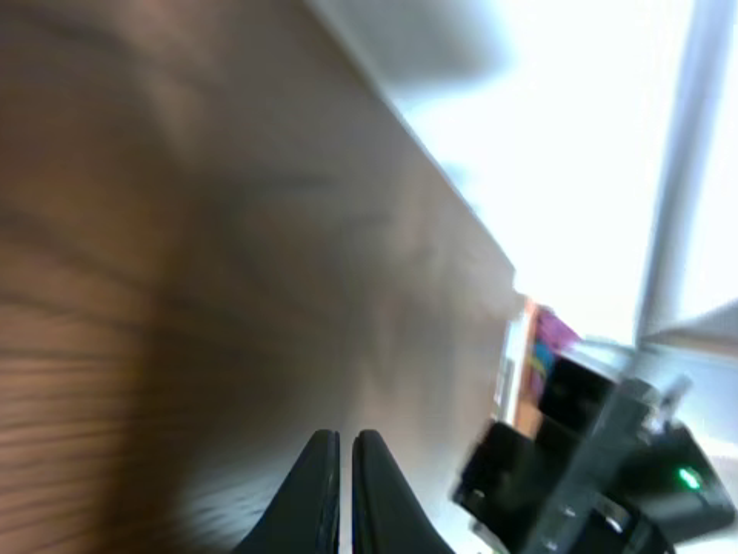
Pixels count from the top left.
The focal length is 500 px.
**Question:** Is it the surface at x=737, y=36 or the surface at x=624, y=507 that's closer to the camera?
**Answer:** The surface at x=737, y=36

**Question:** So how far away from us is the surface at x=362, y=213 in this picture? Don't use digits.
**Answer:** Thirty-one centimetres

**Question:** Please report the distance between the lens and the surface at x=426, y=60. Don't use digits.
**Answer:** Twenty-nine centimetres

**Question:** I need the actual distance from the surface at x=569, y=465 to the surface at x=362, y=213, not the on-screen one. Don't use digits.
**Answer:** Nineteen centimetres

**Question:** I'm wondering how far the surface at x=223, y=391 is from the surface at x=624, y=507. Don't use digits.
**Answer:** Twenty-five centimetres

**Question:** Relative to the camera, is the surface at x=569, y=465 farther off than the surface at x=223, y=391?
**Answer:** Yep

